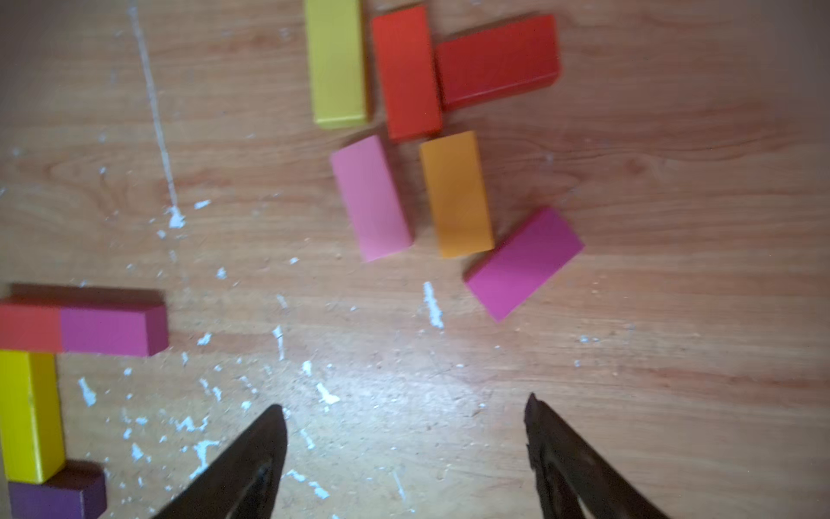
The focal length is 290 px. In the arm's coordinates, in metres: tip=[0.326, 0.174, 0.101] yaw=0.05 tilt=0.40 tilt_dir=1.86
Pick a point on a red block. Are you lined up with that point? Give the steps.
Red block: pixel (502, 62)
Spot straight below the gripper: (422, 328)
Offset right in the picture ≈ 0.041 m
Offset up in the picture ≈ 0.140 m
Picture right, in the arm's axes = (cos(yaw), sin(yaw)) = (cos(0.05), sin(0.05)) = (0.999, 0.050)
Picture up, in the arm's axes = (-sin(yaw), cos(yaw)) = (-0.050, 0.999)
Move = offset right × picture right + offset up × picture up = 0.041 × (0.999, 0.050) + 0.140 × (-0.050, 0.999) = (0.034, 0.142) m
New position = tip + move = (0.326, 0.174) + (0.034, 0.142) = (0.360, 0.316) m
Length of the move = √(0.034² + 0.142²) = 0.146 m
Lined up (within 0.02 m)? 0.146 ≥ 0.02, so no
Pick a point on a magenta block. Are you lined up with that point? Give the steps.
Magenta block: pixel (543, 245)
Spot straight below the gripper: (422, 328)
Offset right in the picture ≈ 0.066 m
Offset up in the picture ≈ 0.051 m
Picture right, in the arm's axes = (cos(yaw), sin(yaw)) = (cos(0.05), sin(0.05)) = (0.999, 0.050)
Picture up, in the arm's axes = (-sin(yaw), cos(yaw)) = (-0.050, 0.999)
Move = offset right × picture right + offset up × picture up = 0.066 × (0.999, 0.050) + 0.051 × (-0.050, 0.999) = (0.063, 0.054) m
New position = tip + move = (0.326, 0.174) + (0.063, 0.054) = (0.389, 0.228) m
Length of the move = √(0.063² + 0.054²) = 0.083 m
Lined up (within 0.02 m)? 0.083 ≥ 0.02, so no
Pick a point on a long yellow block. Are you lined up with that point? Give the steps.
Long yellow block: pixel (451, 161)
Spot straight below the gripper: (422, 328)
Offset right in the picture ≈ 0.015 m
Offset up in the picture ≈ 0.093 m
Picture right, in the arm's axes = (cos(yaw), sin(yaw)) = (cos(0.05), sin(0.05)) = (0.999, 0.050)
Picture up, in the arm's axes = (-sin(yaw), cos(yaw)) = (-0.050, 0.999)
Move = offset right × picture right + offset up × picture up = 0.015 × (0.999, 0.050) + 0.093 × (-0.050, 0.999) = (0.010, 0.094) m
New position = tip + move = (0.326, 0.174) + (0.010, 0.094) = (0.336, 0.268) m
Length of the move = √(0.010² + 0.094²) = 0.095 m
Lined up (within 0.02 m)? 0.095 ≥ 0.02, so no
